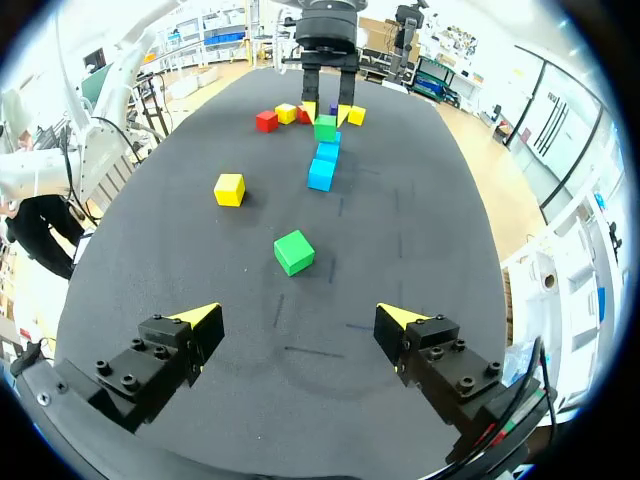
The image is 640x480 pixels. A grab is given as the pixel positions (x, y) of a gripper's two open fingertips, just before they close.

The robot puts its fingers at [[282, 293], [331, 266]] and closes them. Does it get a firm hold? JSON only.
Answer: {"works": false, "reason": "slips"}

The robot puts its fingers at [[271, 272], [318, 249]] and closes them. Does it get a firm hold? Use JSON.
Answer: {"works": true}

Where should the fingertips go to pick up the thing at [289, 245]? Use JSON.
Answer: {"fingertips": [[272, 269], [313, 245]]}

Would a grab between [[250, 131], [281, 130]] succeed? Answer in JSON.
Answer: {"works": false, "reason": "slips"}

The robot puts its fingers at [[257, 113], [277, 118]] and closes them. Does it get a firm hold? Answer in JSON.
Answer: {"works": false, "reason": "misses"}

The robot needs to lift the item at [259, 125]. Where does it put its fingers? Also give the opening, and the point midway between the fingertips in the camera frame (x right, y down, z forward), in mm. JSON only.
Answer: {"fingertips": [[253, 125], [282, 124]], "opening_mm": 56, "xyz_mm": [-73, -206, 360]}

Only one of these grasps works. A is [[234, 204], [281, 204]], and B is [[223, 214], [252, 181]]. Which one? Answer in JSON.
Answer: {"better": "B", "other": "finger_hits_object"}

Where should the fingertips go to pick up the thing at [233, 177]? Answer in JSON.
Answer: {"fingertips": [[210, 196], [252, 197]]}

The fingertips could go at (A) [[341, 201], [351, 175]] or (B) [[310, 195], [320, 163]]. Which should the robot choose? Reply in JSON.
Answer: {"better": "B", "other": "misses"}

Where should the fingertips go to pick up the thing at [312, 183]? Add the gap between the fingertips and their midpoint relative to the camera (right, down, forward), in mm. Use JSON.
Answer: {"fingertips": [[302, 175], [338, 183]], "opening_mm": 52, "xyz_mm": [21, -75, 289]}

